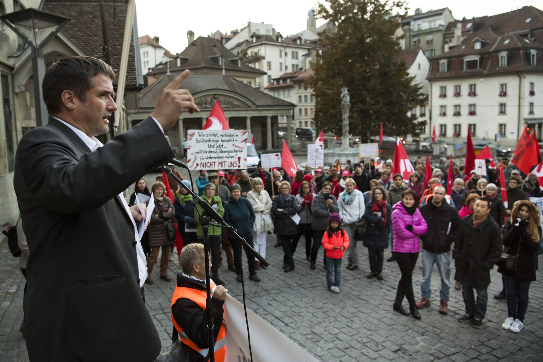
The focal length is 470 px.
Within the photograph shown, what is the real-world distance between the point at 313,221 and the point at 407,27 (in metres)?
73.2

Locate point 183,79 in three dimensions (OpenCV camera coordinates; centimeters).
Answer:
(-31, -36, 167)

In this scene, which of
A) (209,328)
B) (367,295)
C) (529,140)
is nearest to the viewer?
(209,328)

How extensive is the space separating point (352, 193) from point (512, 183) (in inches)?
149

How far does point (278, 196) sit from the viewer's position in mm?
9867

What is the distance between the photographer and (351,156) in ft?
104

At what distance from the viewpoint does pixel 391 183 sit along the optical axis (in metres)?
12.6

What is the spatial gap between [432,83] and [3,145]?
52804 mm

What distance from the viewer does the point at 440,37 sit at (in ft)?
234

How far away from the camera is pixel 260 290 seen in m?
8.42

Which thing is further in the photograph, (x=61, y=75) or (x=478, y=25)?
(x=478, y=25)

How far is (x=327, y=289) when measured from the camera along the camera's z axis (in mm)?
8422

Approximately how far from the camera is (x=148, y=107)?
4131 centimetres

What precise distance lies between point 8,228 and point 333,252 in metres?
5.12

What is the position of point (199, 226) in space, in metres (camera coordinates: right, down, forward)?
(-1.30, 0.82, 8.46)

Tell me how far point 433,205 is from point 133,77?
14395 mm

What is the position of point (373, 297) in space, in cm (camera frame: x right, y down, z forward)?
(175, 200, 803)

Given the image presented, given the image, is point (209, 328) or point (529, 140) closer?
point (209, 328)

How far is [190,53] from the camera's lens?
66250 mm

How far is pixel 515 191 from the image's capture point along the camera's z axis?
35.2ft

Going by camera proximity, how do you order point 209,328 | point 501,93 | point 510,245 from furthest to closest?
point 501,93 → point 510,245 → point 209,328

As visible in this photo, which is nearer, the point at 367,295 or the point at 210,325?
the point at 210,325

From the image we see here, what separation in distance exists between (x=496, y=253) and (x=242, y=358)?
5219 mm
